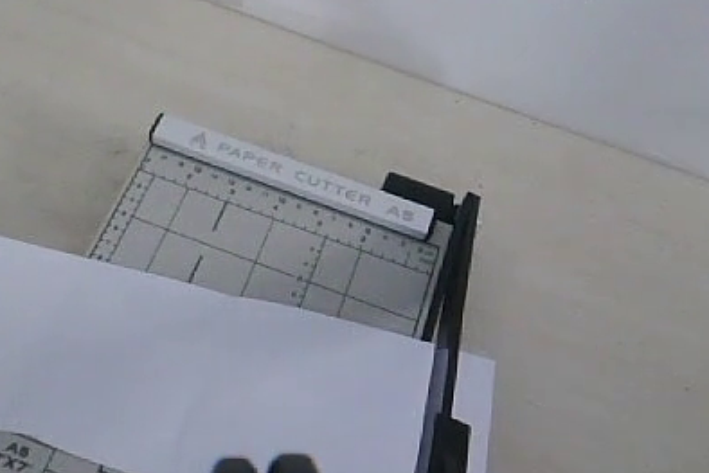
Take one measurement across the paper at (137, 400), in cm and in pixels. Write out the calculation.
Real span ~ 10.0 cm
Edge pixels: (120, 468), (168, 280)
Apparent span = sqrt((168 - 120)**2 + (468 - 280)**2) = 194 px
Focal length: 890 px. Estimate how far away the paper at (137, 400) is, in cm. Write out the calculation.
Distance = focal length * real span / apparent span = 890 * 10.0 / 194 = 45.9 cm
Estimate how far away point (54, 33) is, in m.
0.59
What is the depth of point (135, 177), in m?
0.49
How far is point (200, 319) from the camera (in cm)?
45.0
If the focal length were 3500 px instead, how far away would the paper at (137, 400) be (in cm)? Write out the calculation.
Distance = focal length * real span / apparent span = 3500 * 10.0 / 194 = 180.4 cm
